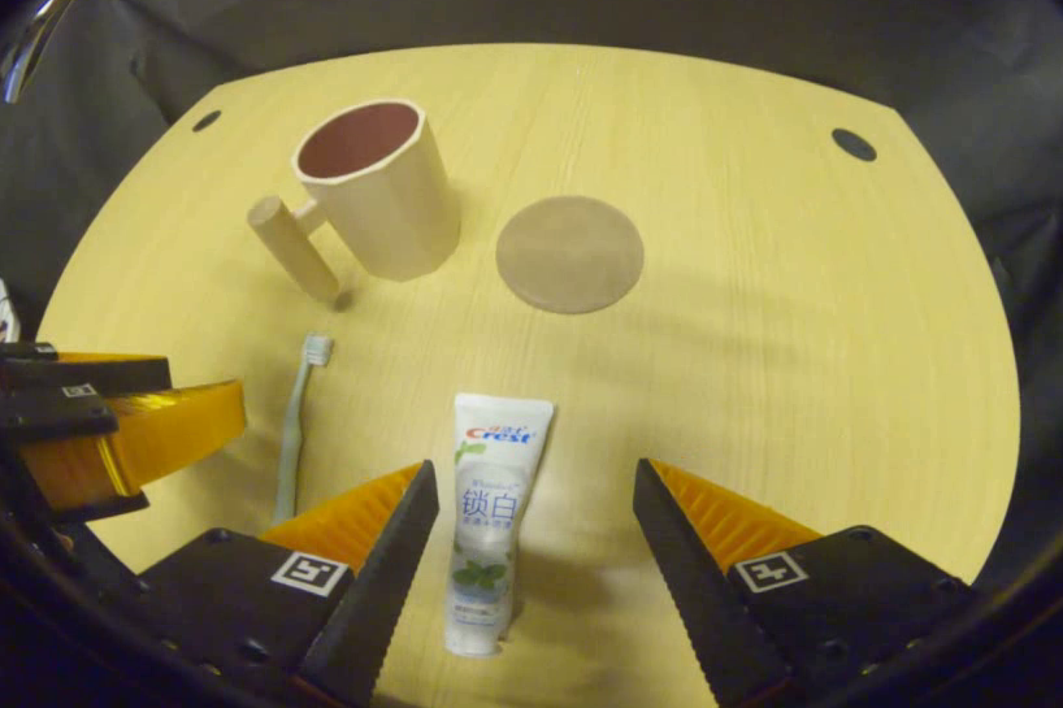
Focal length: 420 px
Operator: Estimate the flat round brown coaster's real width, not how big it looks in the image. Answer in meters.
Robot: The flat round brown coaster: about 0.088 m.
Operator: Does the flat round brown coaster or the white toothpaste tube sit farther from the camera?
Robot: The flat round brown coaster.
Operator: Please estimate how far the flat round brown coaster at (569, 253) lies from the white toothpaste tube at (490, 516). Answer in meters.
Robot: roughly 0.164 m
